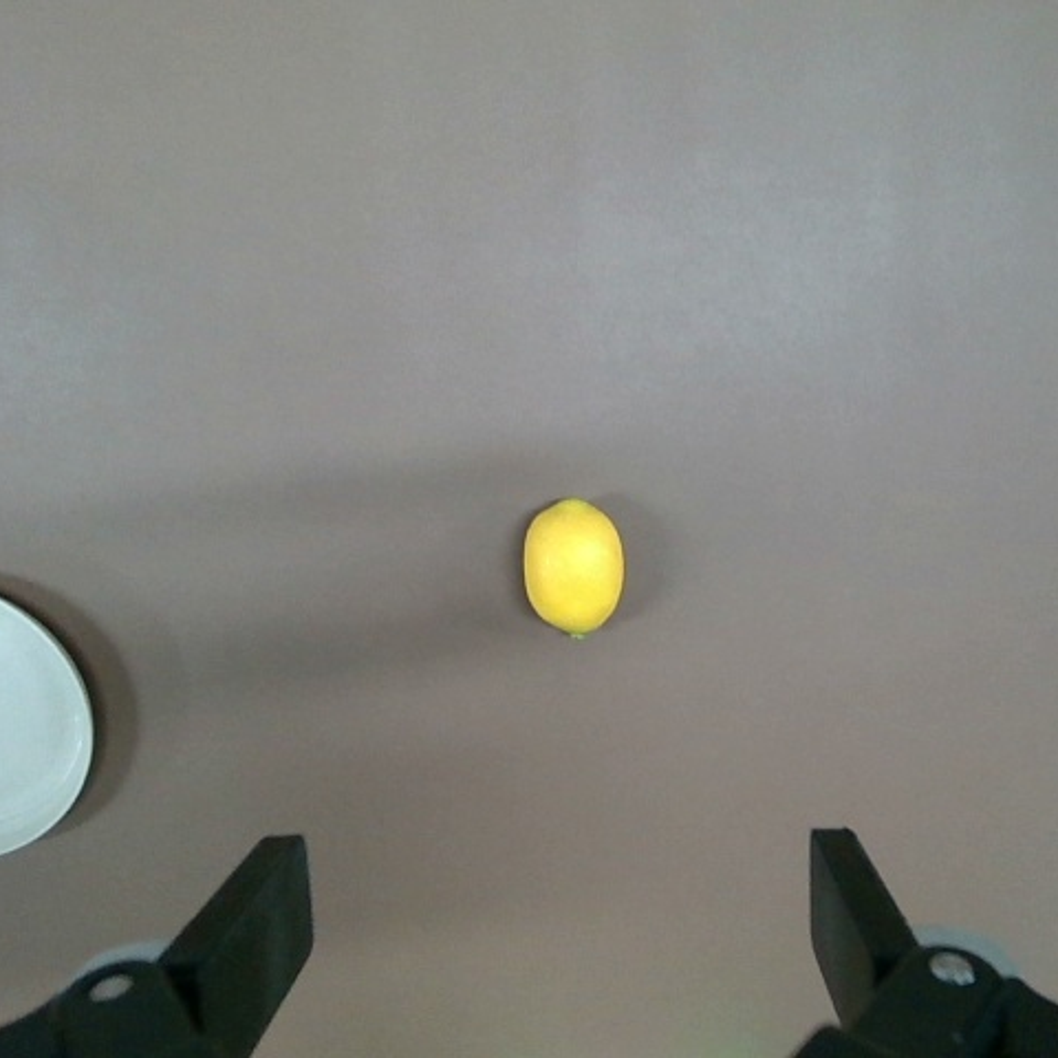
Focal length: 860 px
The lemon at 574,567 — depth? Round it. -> 0.51 metres
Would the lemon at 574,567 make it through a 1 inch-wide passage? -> No
